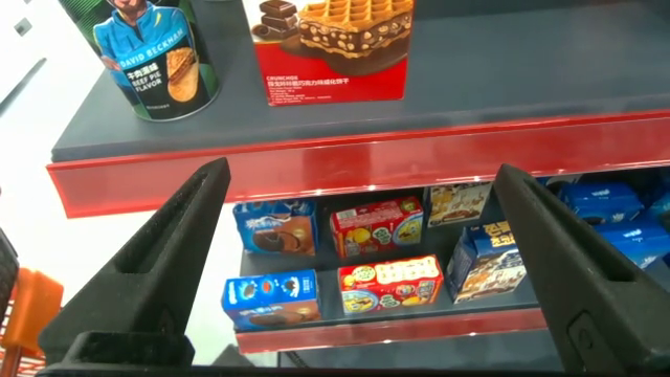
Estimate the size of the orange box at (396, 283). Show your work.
True size ≈ 14.2 cm
Edges: (341, 291), (442, 277)
Apparent size = sqrt((442 - 341)^2 + (291 - 277)^2) = 102 px
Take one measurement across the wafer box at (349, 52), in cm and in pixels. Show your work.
True size ≈ 9.4 cm
Edges: (257, 52), (407, 52)
Apparent size = 407 - 257 = 150 px
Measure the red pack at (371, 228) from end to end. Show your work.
True size ≈ 14.8 cm
Edges: (333, 235), (421, 219)
Apparent size = sqrt((421 - 333)^2 + (235 - 219)^2) = 89 px
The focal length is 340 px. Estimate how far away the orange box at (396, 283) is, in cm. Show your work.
Distance from the camera = focal length * true size / apparent size = 340 * 14.2 / 102 = 47.3 cm
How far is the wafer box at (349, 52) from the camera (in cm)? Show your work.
Distance from the camera = focal length * true size / apparent size = 340 * 9.4 / 150 = 21.3 cm
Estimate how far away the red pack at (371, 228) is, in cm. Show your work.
Distance from the camera = focal length * true size / apparent size = 340 * 14.8 / 89 = 56.5 cm
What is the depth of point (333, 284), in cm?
55.3
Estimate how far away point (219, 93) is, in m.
0.261
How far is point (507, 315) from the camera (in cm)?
52.2
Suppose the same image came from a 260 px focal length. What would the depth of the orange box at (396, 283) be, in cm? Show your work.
Distance from the camera = focal length * true size / apparent size = 260 * 14.2 / 102 = 36.2 cm
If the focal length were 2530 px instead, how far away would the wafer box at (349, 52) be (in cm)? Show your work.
Distance from the camera = focal length * true size / apparent size = 2530 * 9.4 / 150 = 158.5 cm
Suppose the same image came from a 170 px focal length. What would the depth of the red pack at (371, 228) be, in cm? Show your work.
Distance from the camera = focal length * true size / apparent size = 170 * 14.8 / 89 = 28.3 cm
